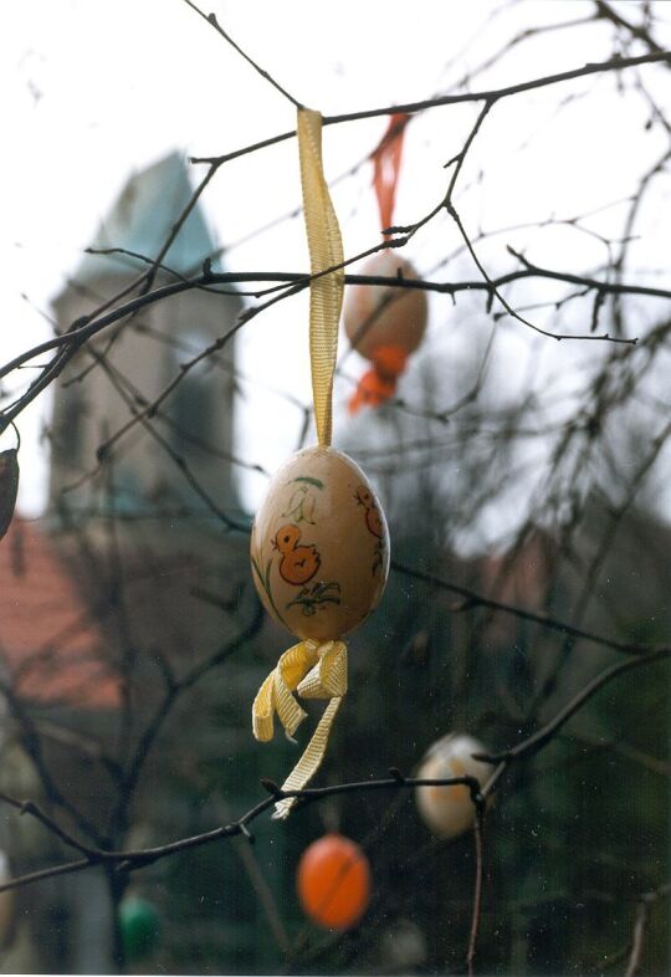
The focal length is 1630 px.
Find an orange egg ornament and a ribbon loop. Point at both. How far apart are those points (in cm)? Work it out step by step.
Orange egg ornament: pixel (384, 327), depth ≈ 78.5 cm
Ribbon loop: pixel (319, 262), depth ≈ 50.2 cm
Offset across the image ≈ 3.0 cm
Depth offset = 78.5 - 50.2 = 28.3 cm
Total distance = √(offset across the image² + depth offset²) = √(3.0² + 28.3²) = 28.5 cm
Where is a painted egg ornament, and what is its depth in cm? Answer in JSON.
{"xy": [316, 516], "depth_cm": 49.8}
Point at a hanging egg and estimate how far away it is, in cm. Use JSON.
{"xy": [321, 546], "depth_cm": 49.6}
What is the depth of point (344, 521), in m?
0.499
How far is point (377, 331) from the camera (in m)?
0.788
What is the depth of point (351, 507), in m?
0.502
